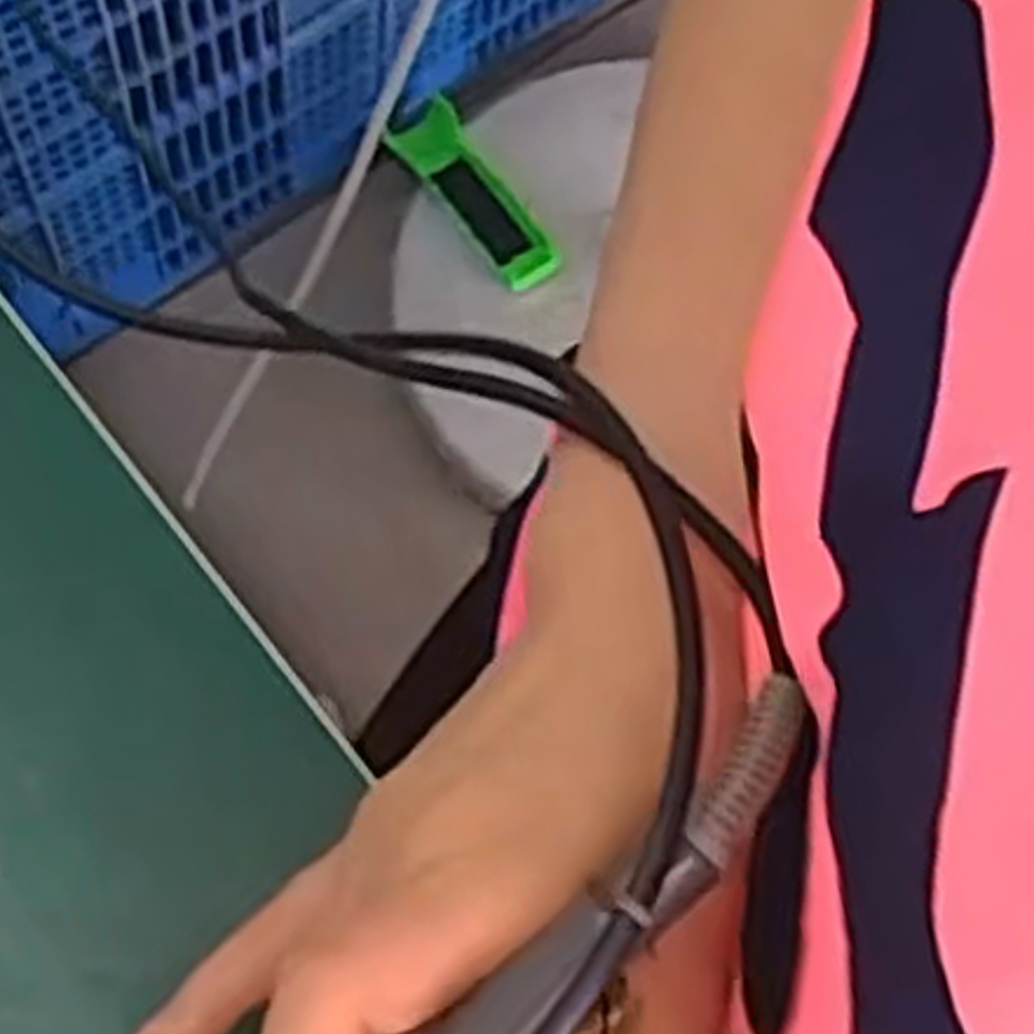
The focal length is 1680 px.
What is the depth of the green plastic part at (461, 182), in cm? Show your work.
Endpoints: (406, 114), (534, 288)
Actual span ≈ 15.1 cm
Apparent span = √((534 - 406)² + (288 - 114)²) = 216 px
Distance = focal length × actual span / apparent span = 1680 × 15.1 / 216 = 117.4 cm
